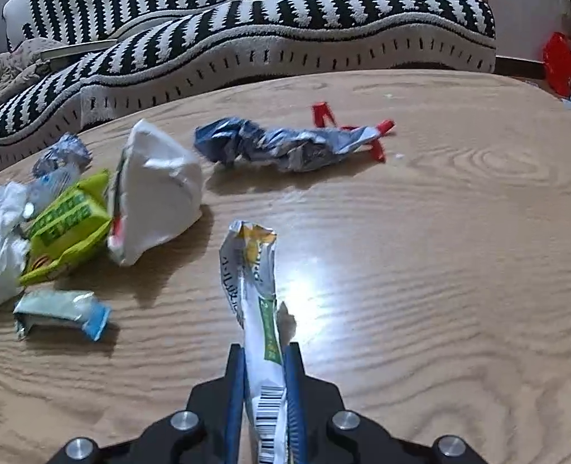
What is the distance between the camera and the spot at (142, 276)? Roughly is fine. Approx. 8 inches.
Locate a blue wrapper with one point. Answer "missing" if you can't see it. (286, 143)
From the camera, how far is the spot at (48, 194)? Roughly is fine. Approx. 10 inches.
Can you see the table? Yep.
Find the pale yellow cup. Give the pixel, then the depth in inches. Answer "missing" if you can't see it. missing
